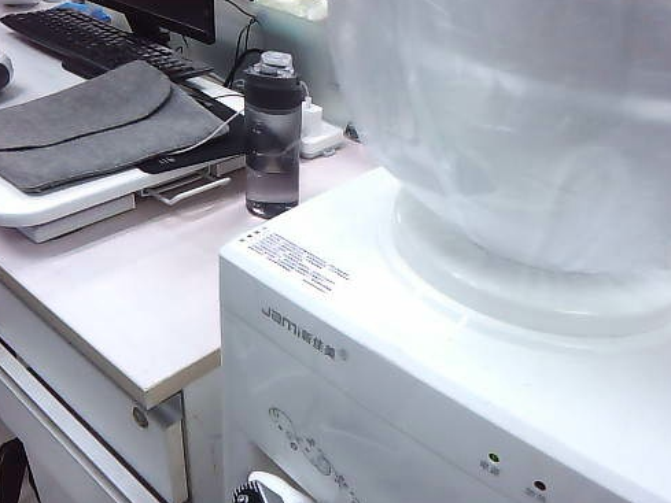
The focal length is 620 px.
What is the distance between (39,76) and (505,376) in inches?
39.14

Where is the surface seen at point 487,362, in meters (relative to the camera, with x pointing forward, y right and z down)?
(0.318, 0.079, 0.057)

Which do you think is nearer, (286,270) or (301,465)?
(286,270)

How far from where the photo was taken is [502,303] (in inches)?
13.36

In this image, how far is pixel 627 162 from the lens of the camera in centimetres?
25.5

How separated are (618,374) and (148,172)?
627mm

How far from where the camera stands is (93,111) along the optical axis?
2.883 feet

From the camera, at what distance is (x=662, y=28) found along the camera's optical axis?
22.1 cm

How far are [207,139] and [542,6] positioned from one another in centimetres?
67.5

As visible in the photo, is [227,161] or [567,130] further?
[227,161]

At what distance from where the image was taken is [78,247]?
0.746 meters

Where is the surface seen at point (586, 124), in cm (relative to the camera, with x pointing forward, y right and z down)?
(24.9, 10.1, -5.1)

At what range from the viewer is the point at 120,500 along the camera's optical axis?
0.717 meters

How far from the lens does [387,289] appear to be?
0.364 metres

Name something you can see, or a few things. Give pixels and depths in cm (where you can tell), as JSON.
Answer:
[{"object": "clear bottle", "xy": [563, 89]}, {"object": "smoky-grey bottle", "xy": [273, 137], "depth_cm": 77.4}]

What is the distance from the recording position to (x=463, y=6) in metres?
0.252

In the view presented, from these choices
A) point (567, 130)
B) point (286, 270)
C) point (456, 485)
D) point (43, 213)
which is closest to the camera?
point (567, 130)

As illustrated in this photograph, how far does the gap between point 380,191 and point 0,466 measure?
111.3 cm
